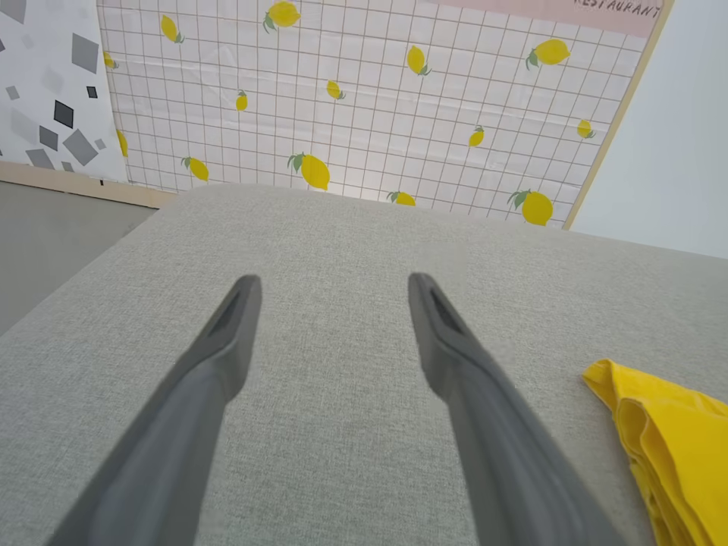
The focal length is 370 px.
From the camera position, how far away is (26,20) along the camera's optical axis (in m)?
0.77

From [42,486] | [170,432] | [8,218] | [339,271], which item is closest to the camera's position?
[170,432]

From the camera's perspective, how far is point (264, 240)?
0.36 metres

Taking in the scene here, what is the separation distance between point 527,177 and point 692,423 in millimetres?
833

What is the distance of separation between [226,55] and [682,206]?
127.4 centimetres

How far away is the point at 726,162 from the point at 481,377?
134.2 centimetres

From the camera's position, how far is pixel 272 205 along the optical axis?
1.418ft

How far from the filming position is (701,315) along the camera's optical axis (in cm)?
36.1

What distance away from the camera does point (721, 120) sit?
0.94 metres

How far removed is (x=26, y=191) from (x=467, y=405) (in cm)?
151.0

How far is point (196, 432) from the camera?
6.5cm

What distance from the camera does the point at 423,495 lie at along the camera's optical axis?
19.5cm

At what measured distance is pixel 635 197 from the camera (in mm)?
1076

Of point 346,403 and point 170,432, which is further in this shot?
point 346,403

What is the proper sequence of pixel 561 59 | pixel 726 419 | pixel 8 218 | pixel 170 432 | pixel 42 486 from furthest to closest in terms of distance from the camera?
1. pixel 8 218
2. pixel 561 59
3. pixel 726 419
4. pixel 42 486
5. pixel 170 432

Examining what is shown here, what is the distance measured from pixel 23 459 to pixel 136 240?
232 mm

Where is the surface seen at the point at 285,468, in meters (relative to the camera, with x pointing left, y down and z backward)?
(0.041, 0.103, -0.193)

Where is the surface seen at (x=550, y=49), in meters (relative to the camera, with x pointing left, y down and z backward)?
(-0.395, -0.475, -0.800)

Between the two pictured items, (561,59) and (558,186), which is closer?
(561,59)

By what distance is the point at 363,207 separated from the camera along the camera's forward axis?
0.47 meters

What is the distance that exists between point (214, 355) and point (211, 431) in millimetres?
15

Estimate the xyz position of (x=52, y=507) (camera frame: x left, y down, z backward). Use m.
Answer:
(0.151, 0.116, -0.160)
